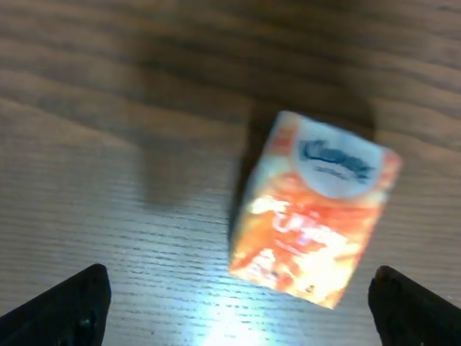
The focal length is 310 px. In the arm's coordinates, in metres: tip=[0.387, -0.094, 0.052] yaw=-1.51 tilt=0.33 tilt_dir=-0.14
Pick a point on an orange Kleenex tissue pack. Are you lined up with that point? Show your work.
Orange Kleenex tissue pack: at (317, 207)
Where the gripper would land: (230, 242)
Offset right in the picture ≈ 0.033 m
Offset up in the picture ≈ 0.016 m
Picture right, in the arm's axes = (cos(yaw), sin(yaw)) = (cos(-1.51), sin(-1.51)) = (0.061, -0.998)
Picture up, in the arm's axes = (-sin(yaw), cos(yaw)) = (0.998, 0.061)
Move = offset right × picture right + offset up × picture up = 0.033 × (0.061, -0.998) + 0.016 × (0.998, 0.061) = (0.018, -0.032) m
New position = tip + move = (0.387, -0.094) + (0.018, -0.032) = (0.405, -0.126) m
Length of the move = √(0.018² + (-0.032)²) = 0.037 m
Lined up (within 0.02 m)? 0.037 ≥ 0.02, so no
